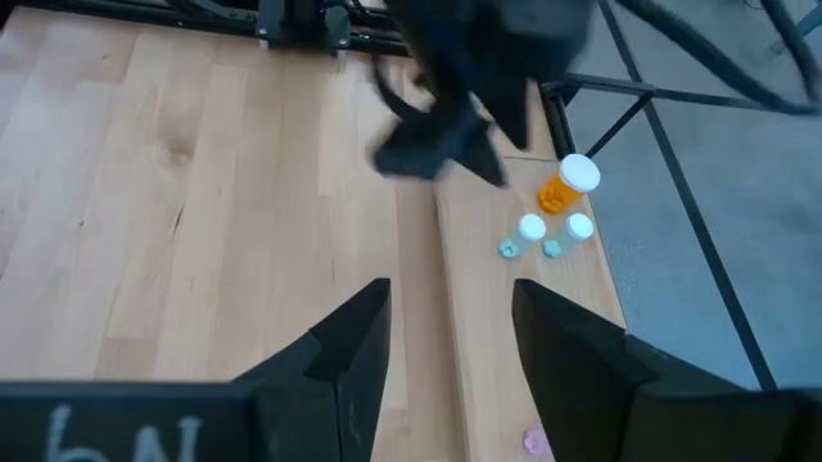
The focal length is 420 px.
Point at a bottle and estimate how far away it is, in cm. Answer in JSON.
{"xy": [574, 180], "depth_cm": 43.9}
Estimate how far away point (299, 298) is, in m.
0.43
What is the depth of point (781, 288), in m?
1.80
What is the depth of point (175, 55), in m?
0.53
